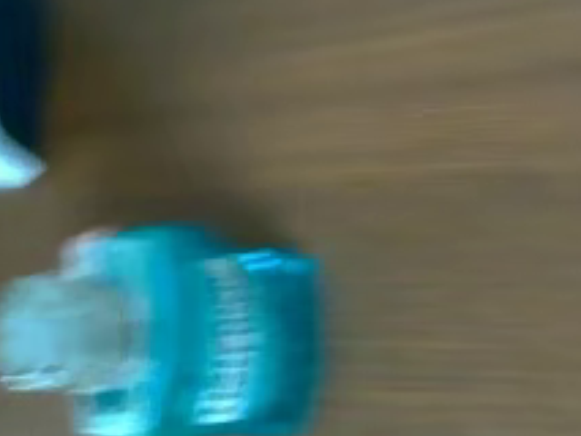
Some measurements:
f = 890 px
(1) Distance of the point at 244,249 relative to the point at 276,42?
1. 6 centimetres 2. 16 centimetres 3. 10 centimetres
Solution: 3
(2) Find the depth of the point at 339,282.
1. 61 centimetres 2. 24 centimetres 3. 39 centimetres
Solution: 3
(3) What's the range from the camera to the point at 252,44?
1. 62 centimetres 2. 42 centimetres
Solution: 2
